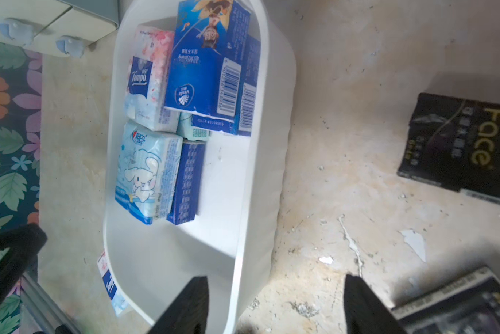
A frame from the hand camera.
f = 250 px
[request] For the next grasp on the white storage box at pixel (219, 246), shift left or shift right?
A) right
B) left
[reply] B)
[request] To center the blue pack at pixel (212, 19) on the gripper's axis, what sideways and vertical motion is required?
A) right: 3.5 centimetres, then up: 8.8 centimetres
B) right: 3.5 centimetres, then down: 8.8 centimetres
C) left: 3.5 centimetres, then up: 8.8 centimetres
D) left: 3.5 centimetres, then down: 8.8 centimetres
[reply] C)
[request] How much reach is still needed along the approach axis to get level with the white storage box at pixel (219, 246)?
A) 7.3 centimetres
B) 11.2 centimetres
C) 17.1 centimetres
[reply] B)
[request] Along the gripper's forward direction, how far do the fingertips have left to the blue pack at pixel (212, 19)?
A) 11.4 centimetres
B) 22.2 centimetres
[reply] A)
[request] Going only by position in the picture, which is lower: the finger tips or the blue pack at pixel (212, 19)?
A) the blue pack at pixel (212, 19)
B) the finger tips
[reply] B)
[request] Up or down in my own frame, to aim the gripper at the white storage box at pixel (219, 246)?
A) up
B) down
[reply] B)
